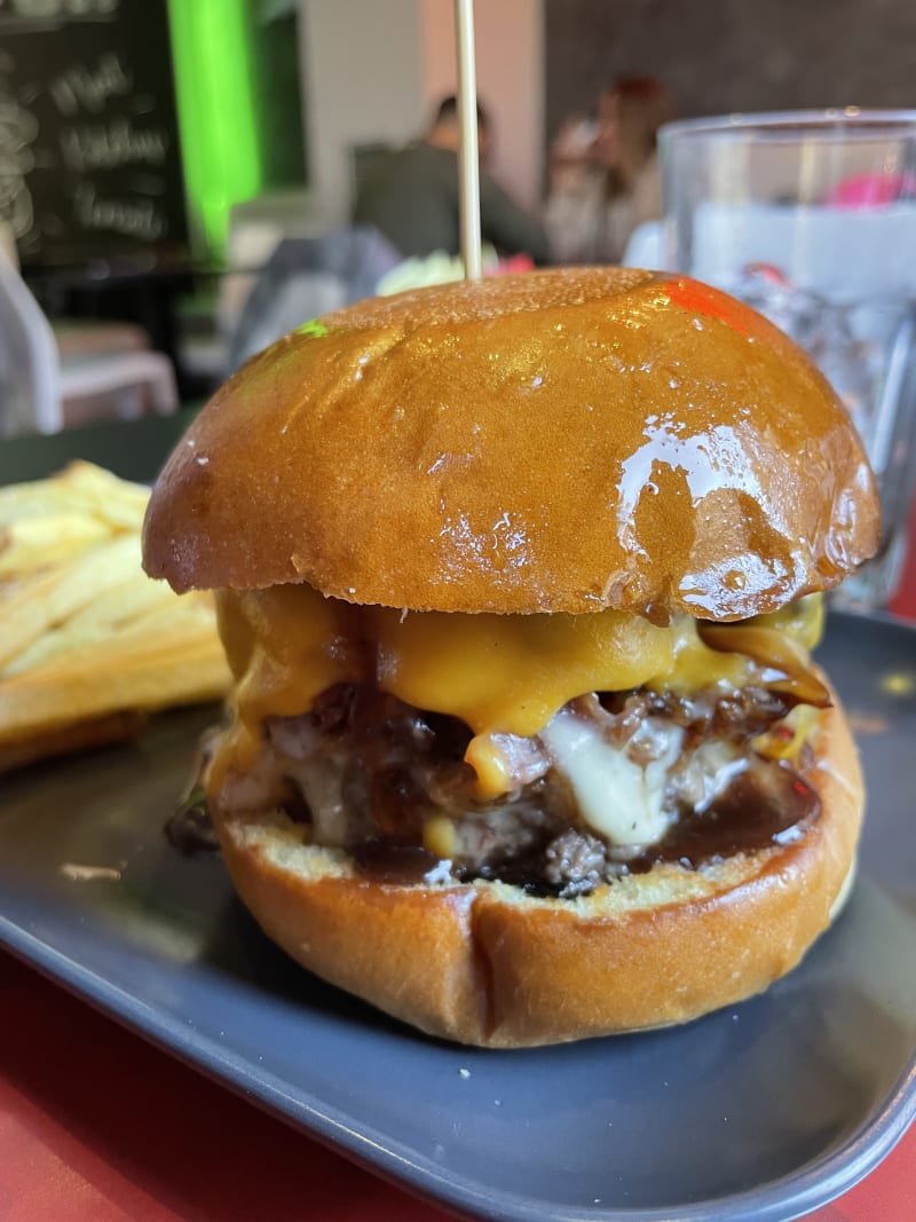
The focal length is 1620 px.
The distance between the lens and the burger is 0.239 m.
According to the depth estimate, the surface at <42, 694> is 0.314 m from the camera.
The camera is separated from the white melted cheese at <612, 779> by 0.248 m.
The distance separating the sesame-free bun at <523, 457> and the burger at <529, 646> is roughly 0.030 m.
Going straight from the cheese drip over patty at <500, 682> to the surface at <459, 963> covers 0.042 m.
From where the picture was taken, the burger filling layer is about 0.241 m away.
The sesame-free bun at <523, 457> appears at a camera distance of 0.224 m.
